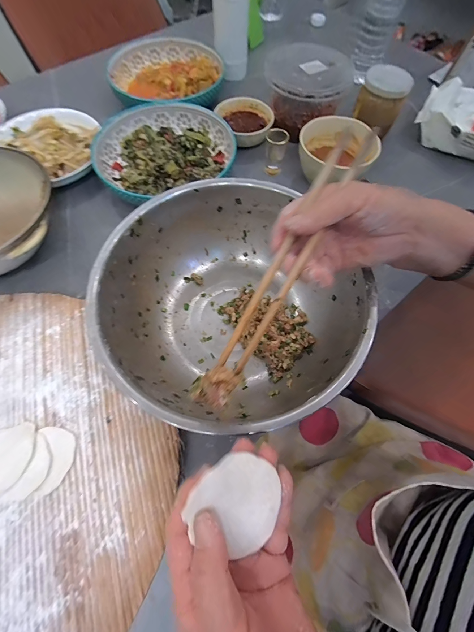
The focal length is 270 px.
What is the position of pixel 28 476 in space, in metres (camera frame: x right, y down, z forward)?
(-0.200, 0.154, 0.262)

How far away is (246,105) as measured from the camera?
495mm

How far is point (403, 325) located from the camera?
557 millimetres

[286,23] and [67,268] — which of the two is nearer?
[67,268]

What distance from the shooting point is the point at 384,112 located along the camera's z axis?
447 millimetres

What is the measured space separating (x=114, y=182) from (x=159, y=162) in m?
0.078

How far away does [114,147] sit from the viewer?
17.64 inches

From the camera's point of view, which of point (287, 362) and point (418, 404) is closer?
point (287, 362)

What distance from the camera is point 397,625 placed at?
0.190 meters

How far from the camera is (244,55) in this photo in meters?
0.534

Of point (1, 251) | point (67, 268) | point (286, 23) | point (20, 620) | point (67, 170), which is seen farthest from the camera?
point (286, 23)

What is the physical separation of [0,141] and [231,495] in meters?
0.618

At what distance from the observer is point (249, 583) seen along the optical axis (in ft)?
0.538

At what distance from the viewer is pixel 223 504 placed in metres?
0.167

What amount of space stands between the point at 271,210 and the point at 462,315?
40.8 centimetres

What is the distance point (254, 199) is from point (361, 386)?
454 millimetres

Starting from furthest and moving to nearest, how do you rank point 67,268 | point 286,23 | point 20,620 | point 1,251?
point 286,23 > point 67,268 > point 1,251 > point 20,620

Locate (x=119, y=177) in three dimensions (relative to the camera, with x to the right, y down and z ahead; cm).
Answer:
(-18.6, -21.8, 43.0)

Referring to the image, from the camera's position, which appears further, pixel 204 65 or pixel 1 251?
pixel 204 65

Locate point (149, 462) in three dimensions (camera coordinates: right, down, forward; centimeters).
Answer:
(-8.8, 14.7, 27.4)

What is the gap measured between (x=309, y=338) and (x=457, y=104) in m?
0.561

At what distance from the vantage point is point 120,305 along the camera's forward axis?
0.293 meters

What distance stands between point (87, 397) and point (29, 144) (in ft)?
1.403
